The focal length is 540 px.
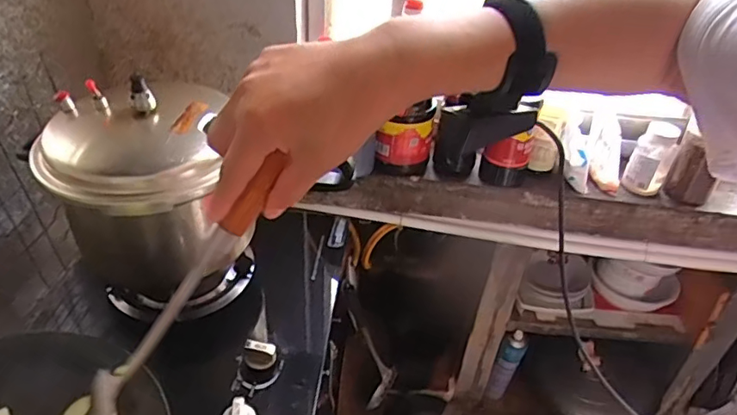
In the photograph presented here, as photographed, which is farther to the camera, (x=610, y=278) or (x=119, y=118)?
(x=610, y=278)

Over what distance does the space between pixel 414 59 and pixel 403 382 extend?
1.251m

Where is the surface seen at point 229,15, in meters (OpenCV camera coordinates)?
(-0.227, -0.312, 0.883)

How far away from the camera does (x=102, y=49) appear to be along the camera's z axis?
0.930m

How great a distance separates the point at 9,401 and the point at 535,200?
803 millimetres

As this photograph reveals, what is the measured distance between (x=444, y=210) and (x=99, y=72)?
2.157 feet

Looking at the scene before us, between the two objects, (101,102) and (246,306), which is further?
(246,306)

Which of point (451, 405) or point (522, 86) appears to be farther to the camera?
point (451, 405)

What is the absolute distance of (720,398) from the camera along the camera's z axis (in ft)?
4.458

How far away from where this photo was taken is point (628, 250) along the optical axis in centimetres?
102.2

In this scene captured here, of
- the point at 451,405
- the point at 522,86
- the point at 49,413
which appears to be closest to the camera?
the point at 522,86

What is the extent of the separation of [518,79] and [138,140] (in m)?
0.498

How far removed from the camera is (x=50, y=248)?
84.8 centimetres

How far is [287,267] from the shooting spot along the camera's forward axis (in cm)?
116.9

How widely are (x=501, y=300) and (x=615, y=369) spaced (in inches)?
14.63

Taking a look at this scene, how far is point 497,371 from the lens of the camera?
4.729 feet

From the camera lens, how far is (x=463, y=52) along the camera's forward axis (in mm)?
338

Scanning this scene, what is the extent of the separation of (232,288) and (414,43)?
57.5 cm

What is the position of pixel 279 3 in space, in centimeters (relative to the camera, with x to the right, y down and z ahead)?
(-14.1, -32.4, 85.8)

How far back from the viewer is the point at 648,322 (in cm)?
130.7

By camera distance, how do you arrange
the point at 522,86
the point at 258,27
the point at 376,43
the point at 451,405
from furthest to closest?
1. the point at 451,405
2. the point at 258,27
3. the point at 522,86
4. the point at 376,43

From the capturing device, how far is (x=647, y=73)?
368 mm

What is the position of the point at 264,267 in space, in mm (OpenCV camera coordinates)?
(-222, 128, 1159)
